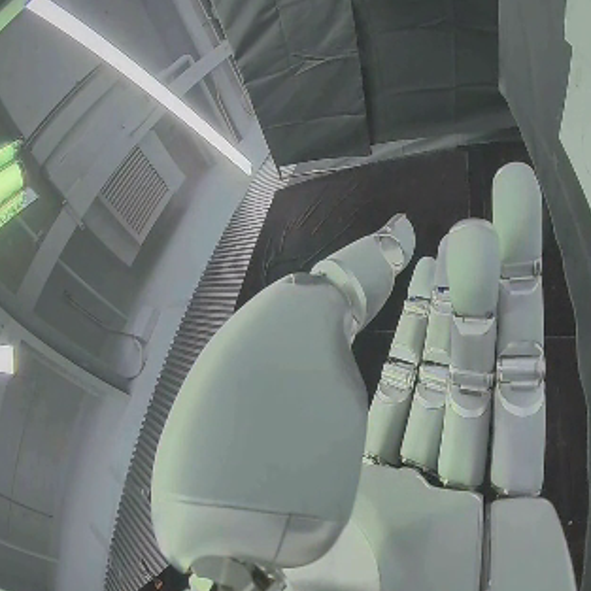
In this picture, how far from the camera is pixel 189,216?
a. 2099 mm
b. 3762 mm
a.
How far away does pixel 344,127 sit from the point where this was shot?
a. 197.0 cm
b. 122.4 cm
b.
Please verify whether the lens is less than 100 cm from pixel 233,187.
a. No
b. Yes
a.
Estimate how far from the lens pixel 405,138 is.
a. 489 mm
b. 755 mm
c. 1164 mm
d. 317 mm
c.
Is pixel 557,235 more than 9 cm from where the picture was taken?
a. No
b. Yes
b.
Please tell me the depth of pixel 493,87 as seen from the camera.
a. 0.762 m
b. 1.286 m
a.
